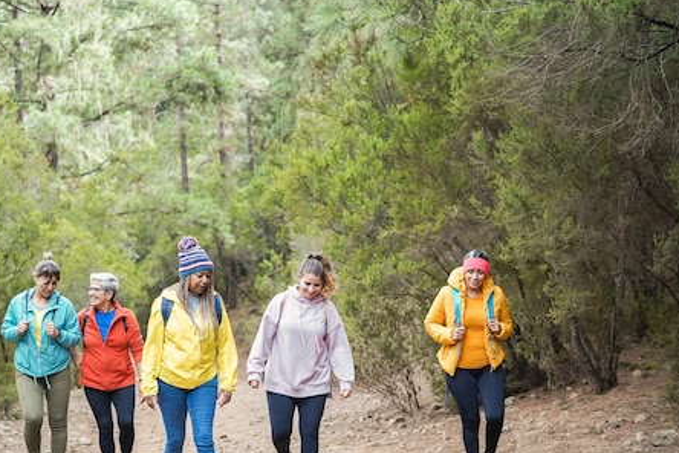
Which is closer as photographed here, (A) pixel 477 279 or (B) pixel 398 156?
(A) pixel 477 279

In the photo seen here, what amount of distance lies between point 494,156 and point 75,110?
17.8 metres

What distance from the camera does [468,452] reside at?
887 centimetres

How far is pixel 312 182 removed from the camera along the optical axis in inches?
555

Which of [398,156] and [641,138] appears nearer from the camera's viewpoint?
[641,138]

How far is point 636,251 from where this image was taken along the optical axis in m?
10.4

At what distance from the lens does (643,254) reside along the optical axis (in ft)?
34.1

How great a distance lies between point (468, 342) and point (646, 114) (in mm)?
2204

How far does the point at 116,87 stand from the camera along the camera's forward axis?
2857cm

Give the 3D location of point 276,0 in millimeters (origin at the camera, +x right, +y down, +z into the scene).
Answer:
(-2662, -9433, 47820)

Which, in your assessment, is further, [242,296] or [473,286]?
[242,296]

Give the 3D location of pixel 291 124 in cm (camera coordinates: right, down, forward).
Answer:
(-172, -362, 4063)

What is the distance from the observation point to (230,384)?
789 cm

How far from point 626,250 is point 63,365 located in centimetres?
508

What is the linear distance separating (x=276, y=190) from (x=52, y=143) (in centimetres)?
1296

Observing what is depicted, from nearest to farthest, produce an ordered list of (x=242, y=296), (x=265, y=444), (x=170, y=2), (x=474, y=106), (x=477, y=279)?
(x=477, y=279) < (x=474, y=106) < (x=265, y=444) < (x=170, y=2) < (x=242, y=296)

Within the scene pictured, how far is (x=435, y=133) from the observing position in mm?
12711

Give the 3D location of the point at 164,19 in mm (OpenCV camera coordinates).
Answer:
(-4574, -5411, 29700)

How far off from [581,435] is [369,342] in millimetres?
4075

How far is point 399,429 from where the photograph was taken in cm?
1355

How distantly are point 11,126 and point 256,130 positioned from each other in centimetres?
2707

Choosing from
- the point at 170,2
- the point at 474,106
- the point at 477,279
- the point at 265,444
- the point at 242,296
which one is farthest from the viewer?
the point at 242,296

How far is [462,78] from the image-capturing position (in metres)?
11.6
